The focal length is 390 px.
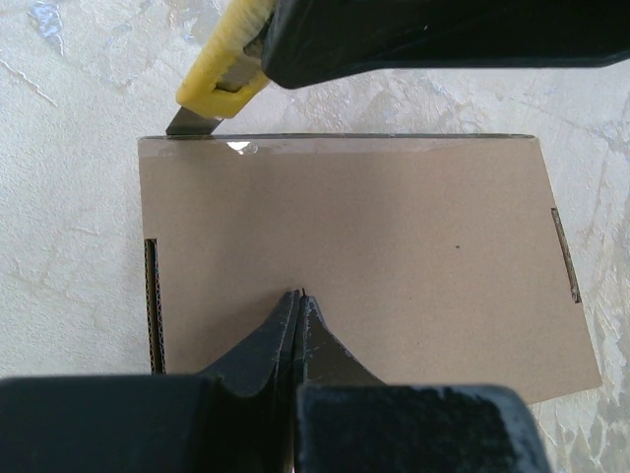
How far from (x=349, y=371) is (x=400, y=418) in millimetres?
48

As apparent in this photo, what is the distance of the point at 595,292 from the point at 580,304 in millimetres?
63

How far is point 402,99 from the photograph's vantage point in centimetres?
23.0

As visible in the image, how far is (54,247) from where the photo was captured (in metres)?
0.163

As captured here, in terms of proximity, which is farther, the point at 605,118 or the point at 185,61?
the point at 605,118

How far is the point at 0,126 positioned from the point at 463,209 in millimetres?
214

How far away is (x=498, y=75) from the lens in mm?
256

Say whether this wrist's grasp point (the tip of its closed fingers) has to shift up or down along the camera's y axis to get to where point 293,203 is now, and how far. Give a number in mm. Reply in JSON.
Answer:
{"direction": "up", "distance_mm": 40}

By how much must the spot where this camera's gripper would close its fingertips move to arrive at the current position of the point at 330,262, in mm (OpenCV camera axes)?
(12, -15, 14)

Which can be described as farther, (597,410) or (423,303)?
(597,410)

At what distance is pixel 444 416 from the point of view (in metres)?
0.032

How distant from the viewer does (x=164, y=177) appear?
0.151 m

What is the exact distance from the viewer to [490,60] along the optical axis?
0.082 metres

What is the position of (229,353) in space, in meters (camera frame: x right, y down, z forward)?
(-0.021, 0.026, 0.088)

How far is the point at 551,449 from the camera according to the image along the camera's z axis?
208 mm

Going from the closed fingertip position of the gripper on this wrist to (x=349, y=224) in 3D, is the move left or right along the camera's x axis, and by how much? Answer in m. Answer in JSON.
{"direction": "right", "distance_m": 0.021}

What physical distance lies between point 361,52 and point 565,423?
0.760 ft

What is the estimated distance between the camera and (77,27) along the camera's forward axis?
18.5cm

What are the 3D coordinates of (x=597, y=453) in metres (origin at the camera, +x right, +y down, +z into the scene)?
(0.156, 0.121, 0.215)

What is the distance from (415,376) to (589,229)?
17.4cm

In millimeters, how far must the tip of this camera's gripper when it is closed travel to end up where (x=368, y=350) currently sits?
37

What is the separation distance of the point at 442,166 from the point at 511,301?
7.3 cm

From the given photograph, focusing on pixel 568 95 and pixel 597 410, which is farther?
pixel 568 95

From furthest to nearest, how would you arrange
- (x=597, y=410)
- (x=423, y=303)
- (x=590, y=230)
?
(x=590, y=230)
(x=597, y=410)
(x=423, y=303)

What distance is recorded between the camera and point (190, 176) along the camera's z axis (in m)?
0.153

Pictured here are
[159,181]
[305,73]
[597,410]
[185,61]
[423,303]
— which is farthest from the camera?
[597,410]

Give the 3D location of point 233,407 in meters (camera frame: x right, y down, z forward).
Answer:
(-0.010, 0.019, 0.042)
